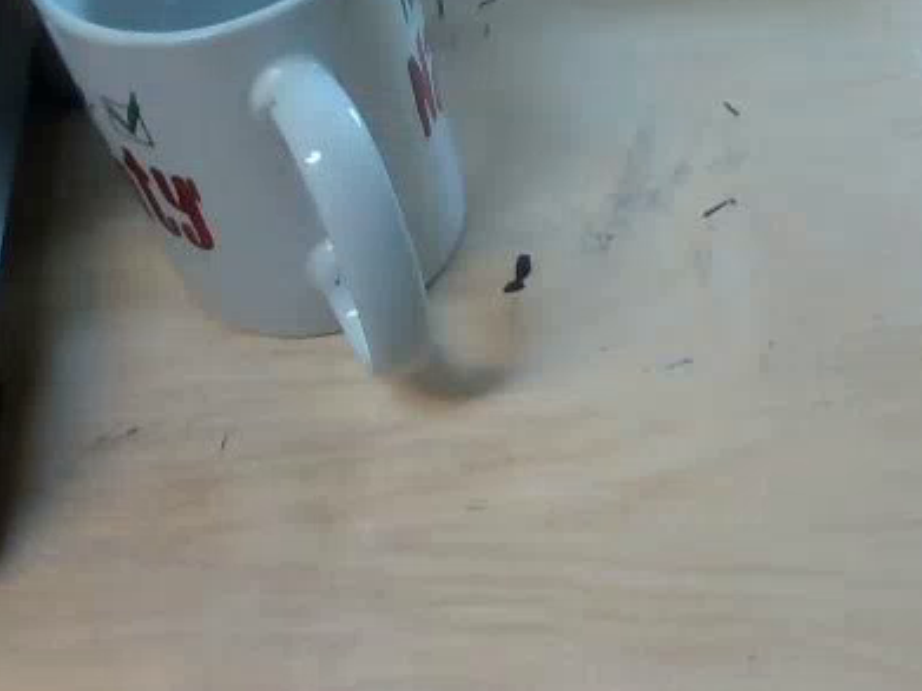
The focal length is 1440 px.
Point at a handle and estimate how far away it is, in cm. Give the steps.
Pixel: (366, 270)
Edge pixels: (294, 60), (397, 371)
Size in pixels = sqrt((397 - 294)^2 + (371 - 60)^2) = 328 px
True size ≈ 6.9 cm
Distance = focal length * true size / size in pixels = 1440 * 6.9 / 328 = 30.3 cm
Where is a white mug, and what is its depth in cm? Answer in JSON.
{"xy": [251, 64], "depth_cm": 29.6}
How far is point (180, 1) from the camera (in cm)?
35.8
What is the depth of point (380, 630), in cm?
32.2
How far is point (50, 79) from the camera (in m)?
0.423
